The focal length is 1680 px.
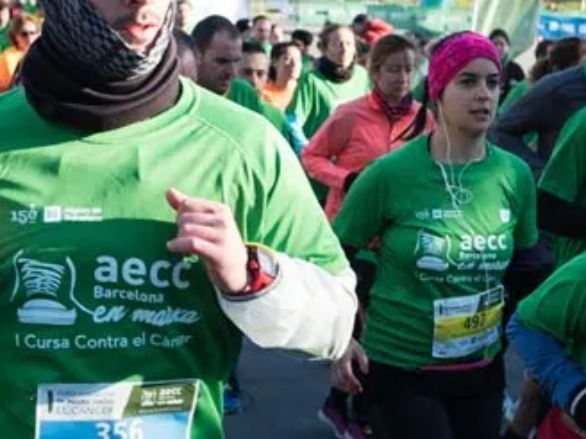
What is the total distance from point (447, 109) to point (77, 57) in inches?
103

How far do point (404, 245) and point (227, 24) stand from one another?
3374mm

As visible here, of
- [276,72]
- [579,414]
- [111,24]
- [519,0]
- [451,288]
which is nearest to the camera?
[111,24]

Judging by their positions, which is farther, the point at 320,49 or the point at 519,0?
the point at 519,0

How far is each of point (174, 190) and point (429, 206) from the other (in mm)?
2465

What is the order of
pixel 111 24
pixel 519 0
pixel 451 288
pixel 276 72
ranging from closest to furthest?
pixel 111 24 → pixel 451 288 → pixel 276 72 → pixel 519 0

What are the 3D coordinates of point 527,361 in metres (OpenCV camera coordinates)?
(0.54, 0.33, 3.82)

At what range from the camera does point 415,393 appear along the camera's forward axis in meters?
5.01

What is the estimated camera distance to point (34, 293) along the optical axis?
111 inches

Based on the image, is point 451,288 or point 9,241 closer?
point 9,241

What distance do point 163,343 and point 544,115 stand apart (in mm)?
4966

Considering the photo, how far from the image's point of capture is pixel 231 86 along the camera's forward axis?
8630 millimetres

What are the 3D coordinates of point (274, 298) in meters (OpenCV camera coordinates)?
(-0.03, 0.13, 2.78)

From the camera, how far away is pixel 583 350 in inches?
153

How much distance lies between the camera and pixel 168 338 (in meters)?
2.87

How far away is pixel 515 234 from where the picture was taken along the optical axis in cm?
538

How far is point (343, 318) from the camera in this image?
2.98 meters

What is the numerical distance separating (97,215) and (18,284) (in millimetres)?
174

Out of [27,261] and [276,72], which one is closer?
[27,261]

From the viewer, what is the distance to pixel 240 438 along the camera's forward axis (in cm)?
809

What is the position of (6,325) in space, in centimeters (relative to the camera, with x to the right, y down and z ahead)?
(-48, 18, 283)

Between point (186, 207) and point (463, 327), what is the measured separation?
2.55m

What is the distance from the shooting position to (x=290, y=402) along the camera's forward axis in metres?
8.86
